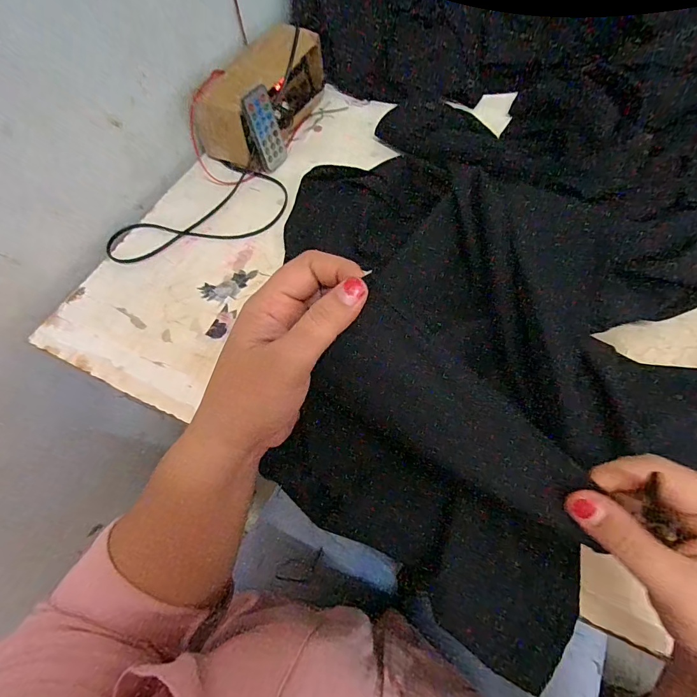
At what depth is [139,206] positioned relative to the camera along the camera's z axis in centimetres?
46.9

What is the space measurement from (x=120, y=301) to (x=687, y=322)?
0.56 m

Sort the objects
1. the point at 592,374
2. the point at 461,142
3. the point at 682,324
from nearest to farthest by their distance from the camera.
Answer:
the point at 592,374, the point at 682,324, the point at 461,142

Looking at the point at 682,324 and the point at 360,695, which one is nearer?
the point at 360,695

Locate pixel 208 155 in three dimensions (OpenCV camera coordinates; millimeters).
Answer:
(-177, -244, 500)

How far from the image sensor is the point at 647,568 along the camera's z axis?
17.8cm

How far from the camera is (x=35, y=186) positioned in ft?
1.20

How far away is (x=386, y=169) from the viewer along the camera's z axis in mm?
435

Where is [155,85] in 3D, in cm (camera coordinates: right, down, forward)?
(-21.0, -28.6, 43.1)

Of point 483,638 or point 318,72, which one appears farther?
point 318,72

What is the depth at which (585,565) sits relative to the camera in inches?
11.26

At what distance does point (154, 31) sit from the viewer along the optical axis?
411 millimetres

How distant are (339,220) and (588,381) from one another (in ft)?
0.88

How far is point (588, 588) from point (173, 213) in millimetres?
554

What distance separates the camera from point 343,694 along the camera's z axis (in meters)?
0.22

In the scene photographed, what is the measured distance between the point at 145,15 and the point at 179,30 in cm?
4.5

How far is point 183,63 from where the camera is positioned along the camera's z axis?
45.4 cm

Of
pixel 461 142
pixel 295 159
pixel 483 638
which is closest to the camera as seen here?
pixel 483 638

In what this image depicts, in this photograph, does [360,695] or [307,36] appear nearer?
[360,695]

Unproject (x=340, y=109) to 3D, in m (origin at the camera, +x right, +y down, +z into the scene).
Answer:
(-0.011, -0.329, 0.544)

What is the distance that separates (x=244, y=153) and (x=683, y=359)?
0.50 m

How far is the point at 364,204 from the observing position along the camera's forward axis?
404mm

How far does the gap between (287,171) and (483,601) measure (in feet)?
1.63
